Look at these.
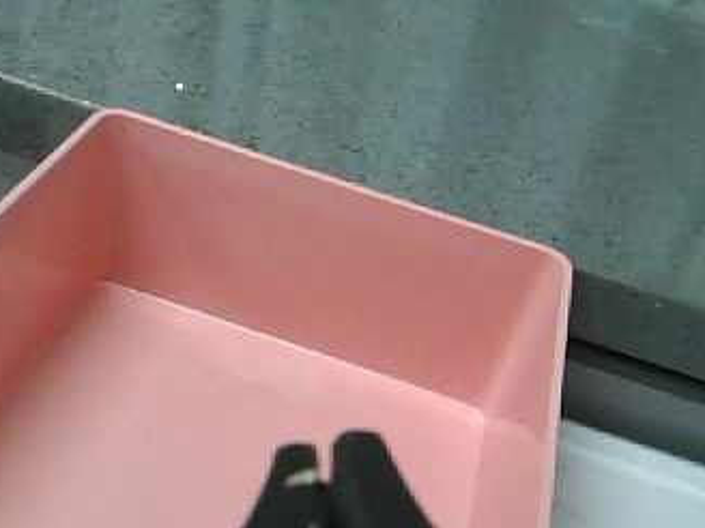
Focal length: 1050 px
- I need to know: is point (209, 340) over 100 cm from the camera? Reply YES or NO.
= NO
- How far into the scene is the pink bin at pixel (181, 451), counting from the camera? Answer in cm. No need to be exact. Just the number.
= 47
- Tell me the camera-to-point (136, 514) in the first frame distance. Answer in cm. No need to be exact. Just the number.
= 43
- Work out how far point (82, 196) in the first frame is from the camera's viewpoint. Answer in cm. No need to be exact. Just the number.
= 49
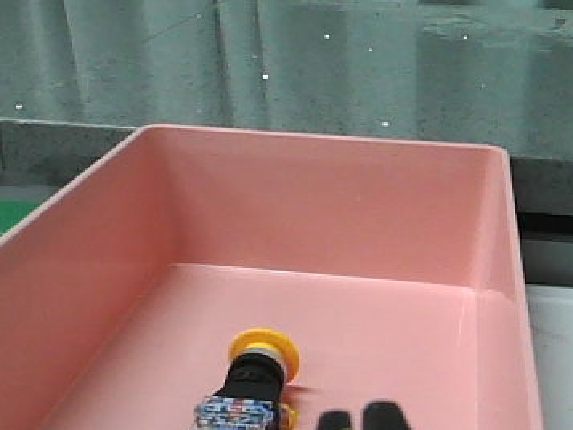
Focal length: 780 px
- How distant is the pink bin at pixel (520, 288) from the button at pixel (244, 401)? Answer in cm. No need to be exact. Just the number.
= 13
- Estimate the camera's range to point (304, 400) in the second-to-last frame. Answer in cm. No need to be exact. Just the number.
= 51
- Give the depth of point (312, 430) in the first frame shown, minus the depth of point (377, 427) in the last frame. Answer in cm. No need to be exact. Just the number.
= 40
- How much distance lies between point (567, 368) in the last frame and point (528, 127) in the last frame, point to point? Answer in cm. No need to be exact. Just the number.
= 19
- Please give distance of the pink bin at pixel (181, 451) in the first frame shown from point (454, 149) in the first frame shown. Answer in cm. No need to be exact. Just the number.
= 23
